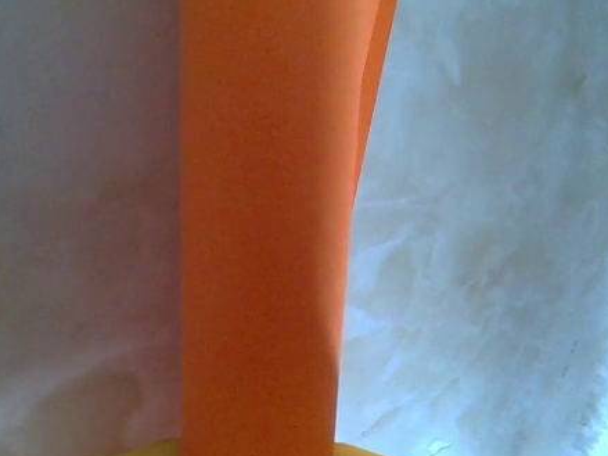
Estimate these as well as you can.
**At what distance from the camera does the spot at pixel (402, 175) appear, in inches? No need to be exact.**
7 in

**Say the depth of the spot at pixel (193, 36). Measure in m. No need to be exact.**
0.06 m

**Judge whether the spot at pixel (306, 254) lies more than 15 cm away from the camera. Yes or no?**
No

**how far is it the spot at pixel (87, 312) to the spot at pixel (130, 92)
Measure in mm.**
44 mm

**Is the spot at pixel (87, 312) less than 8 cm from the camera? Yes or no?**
No

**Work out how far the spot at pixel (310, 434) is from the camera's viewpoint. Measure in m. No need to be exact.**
0.07 m

